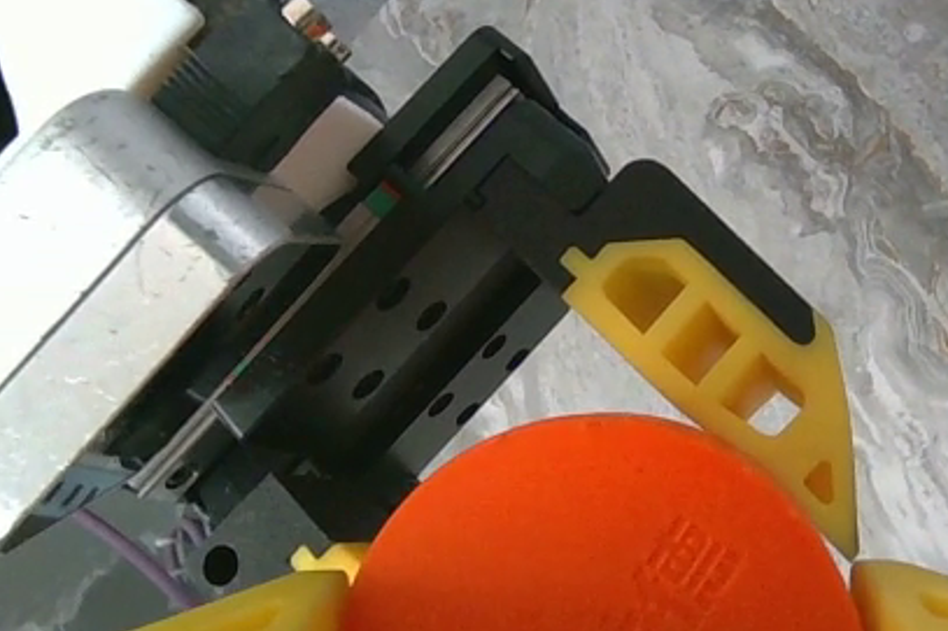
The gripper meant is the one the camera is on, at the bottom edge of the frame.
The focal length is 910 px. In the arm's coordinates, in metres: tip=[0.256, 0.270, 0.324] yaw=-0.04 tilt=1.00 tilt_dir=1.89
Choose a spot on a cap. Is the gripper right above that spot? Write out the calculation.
Cap: at (606, 615)
Where the gripper would land: (600, 613)
Offset right in the image ~ 0.007 m
Offset up in the image ~ -0.002 m
Image right, in the arm's axes = (cos(yaw), sin(yaw)) = (cos(-0.04), sin(-0.04)) = (0.999, -0.040)
Image up, in the arm's axes = (-sin(yaw), cos(yaw)) = (0.040, 0.999)
Move = offset right * image right + offset up * image up = 0.007 * (0.999, -0.040) + (-0.002) * (0.040, 0.999) = (0.007, -0.002) m
Target = tip + move = (0.256, 0.270) + (0.007, -0.002) = (0.263, 0.268) m
Distance to move = sqrt(0.007**2 + (-0.002)**2) = 0.007 m
Lined up (within 0.02 m)? 0.007 < 0.02, so yes
